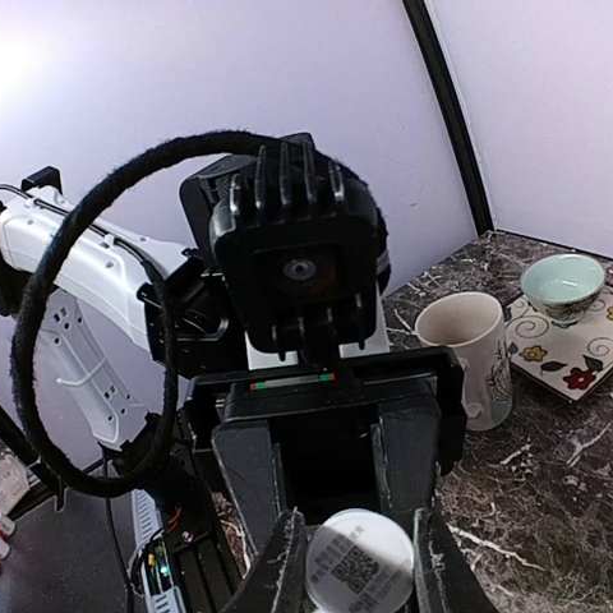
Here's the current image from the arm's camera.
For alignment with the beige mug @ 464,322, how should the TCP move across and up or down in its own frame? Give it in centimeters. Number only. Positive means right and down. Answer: 11.6, 13.0
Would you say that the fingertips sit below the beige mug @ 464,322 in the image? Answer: yes
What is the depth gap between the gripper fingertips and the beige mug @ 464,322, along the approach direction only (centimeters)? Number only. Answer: 35.6
